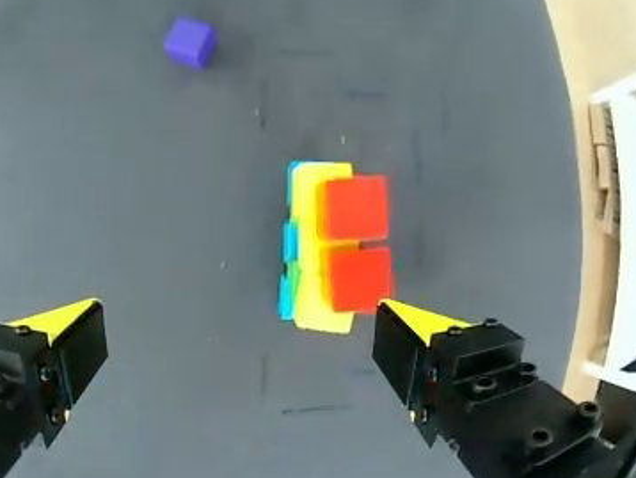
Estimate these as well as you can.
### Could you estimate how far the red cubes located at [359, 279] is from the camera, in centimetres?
The depth is 18.0 centimetres.

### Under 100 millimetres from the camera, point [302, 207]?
No.

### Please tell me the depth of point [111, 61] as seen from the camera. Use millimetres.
Somewhere near 260 millimetres.

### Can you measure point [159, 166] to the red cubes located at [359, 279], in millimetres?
About 187 millimetres.

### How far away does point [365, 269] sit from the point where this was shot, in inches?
Roughly 7.1 inches.

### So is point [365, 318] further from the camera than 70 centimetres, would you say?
No.

